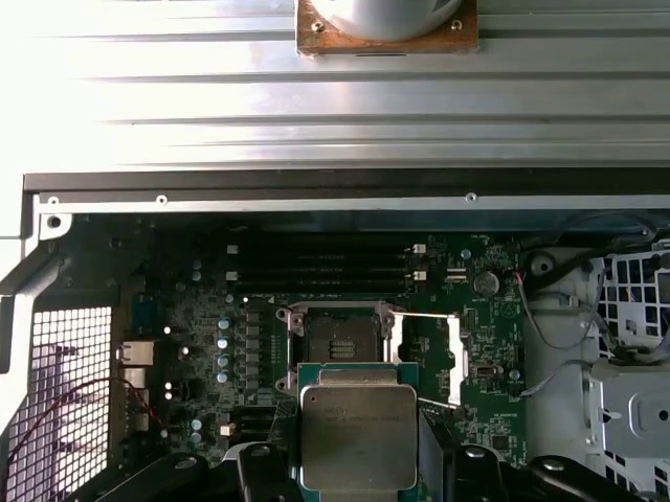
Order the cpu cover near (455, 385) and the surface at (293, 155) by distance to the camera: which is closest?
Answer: cpu cover near (455, 385)
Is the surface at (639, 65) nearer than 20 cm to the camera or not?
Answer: No.
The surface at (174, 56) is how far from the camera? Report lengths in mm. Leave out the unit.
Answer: 362
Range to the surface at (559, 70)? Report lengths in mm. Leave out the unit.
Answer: 353
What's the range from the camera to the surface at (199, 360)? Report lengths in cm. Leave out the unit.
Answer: 32.6
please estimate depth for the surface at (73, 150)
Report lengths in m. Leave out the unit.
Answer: 0.358
